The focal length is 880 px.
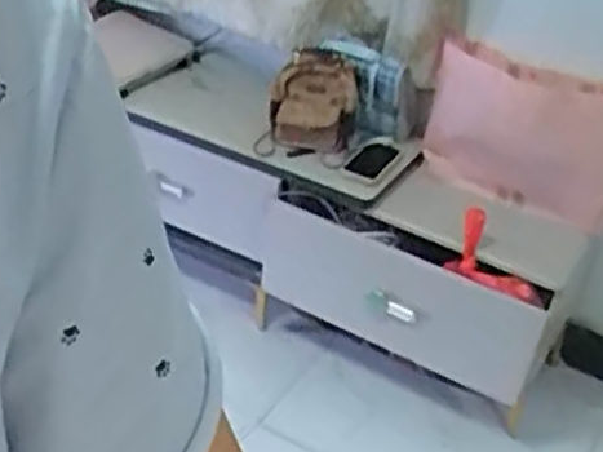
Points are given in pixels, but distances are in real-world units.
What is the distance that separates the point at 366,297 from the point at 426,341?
15.4 centimetres

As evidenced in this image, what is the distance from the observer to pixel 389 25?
1834mm

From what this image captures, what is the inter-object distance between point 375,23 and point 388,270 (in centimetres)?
51.5

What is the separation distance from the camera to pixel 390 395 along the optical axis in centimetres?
194.7

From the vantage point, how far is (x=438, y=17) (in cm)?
175.8

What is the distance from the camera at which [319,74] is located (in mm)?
1881

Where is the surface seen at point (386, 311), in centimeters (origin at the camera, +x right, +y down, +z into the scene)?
(17.5, 17.7, 182.2)

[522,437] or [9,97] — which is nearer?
[9,97]

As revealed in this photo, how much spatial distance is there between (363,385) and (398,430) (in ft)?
0.421

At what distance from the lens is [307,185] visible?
1.866 m

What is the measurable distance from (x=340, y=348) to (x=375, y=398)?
17.0 cm

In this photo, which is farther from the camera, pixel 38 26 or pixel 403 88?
pixel 403 88

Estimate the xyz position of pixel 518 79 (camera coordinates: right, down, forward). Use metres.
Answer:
(0.456, -0.308, 1.870)

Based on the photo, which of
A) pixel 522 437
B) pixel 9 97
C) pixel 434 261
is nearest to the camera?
pixel 9 97

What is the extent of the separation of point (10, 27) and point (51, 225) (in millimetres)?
51

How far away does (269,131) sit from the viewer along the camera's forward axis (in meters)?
1.895

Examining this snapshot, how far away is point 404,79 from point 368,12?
0.159 metres

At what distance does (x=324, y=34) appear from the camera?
188.3 cm

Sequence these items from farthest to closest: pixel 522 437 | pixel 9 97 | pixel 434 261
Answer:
pixel 522 437
pixel 434 261
pixel 9 97

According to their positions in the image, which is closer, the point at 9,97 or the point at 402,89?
the point at 9,97

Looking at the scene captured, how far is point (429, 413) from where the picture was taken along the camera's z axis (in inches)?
76.45

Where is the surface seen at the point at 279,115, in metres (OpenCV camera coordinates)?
(-0.046, -0.234, 1.873)

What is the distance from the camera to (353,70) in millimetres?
1879
